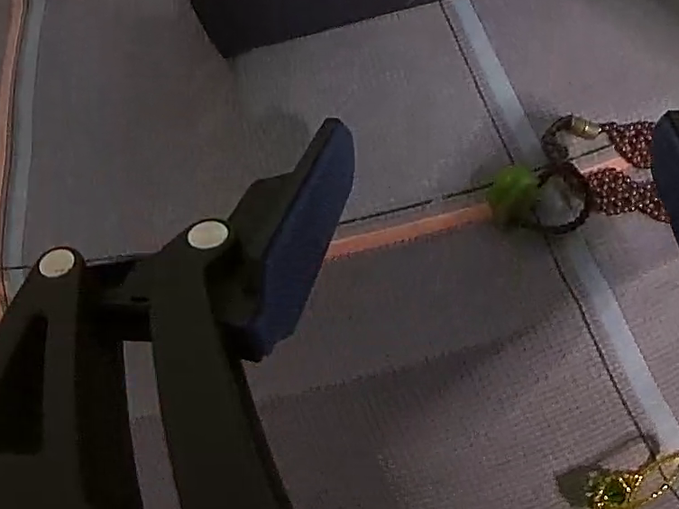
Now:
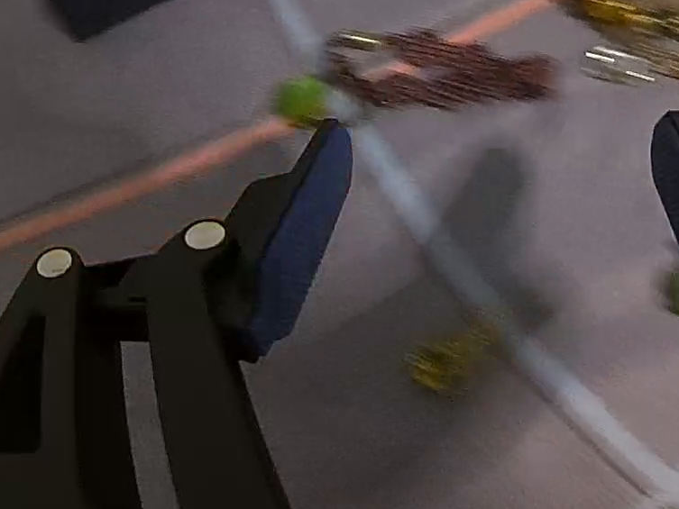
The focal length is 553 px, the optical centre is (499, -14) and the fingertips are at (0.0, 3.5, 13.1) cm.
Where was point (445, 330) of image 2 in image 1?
[629, 467]
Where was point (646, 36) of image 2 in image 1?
out of view
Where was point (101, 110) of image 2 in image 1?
[247, 148]
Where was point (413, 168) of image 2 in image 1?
[621, 285]
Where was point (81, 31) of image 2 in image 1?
[228, 43]
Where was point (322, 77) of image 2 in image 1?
[533, 164]
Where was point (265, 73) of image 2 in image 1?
[456, 142]
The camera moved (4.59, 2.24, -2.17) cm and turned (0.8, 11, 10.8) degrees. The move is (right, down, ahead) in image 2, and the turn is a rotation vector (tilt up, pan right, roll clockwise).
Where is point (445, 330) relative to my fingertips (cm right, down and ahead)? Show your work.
Match in image 1: (629, 467)
Lens distortion: too large to triangulate
Estimated depth ≈ 11.9 cm
Right of the camera ≈ -1.3 cm
Down from the camera ≈ 8.6 cm
From the fingertips = (right, down, depth) - fingertips = (-1.3, 8.6, 11.9) - (0.0, 3.5, 13.1) = (-1.3, 5.1, -1.2) cm
Between the fingers? no
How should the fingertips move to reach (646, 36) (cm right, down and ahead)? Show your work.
Match in image 1: out of view, so can't triangulate
Estimated depth ≈ 19.2 cm
Right of the camera = (x - centre x) · depth / focal length = (646 - 499) · 19.2 / 553 = 5.1 cm
Down from the camera = (y - centre y) · depth / focal length = (36 - (-14)) · 19.2 / 553 = 1.7 cm
From the fingertips = (right, down, depth) - fingertips = (5.1, 1.7, 19.2) - (0.0, 3.5, 13.1) = (5.1, -1.8, 6.1) cm
Between the fingers? no
